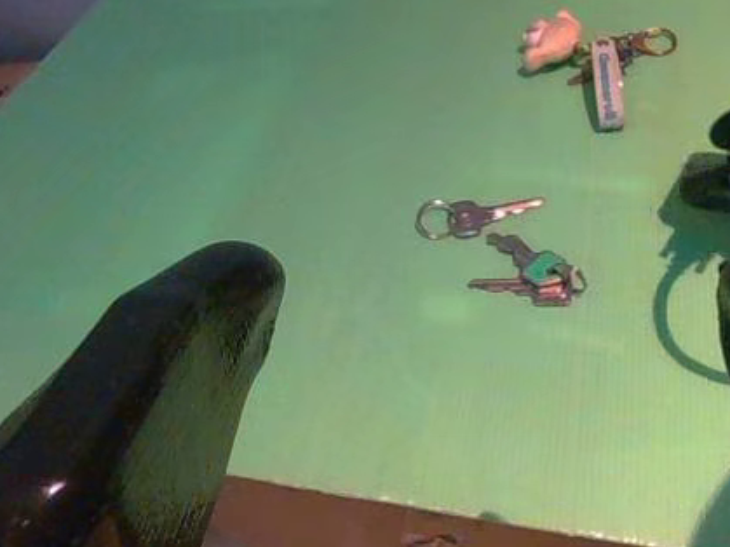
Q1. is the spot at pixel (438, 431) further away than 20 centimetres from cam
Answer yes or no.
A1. yes

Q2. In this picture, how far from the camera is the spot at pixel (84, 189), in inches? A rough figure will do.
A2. I'd say 18 inches.

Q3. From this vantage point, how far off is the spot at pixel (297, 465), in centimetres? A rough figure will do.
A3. Around 33 centimetres.

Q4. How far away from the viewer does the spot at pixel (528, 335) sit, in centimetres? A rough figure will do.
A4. I'd say 34 centimetres.

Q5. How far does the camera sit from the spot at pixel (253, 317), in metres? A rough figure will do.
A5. Somewhere near 0.10 metres.

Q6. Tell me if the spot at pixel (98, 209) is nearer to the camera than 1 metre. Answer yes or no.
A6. yes

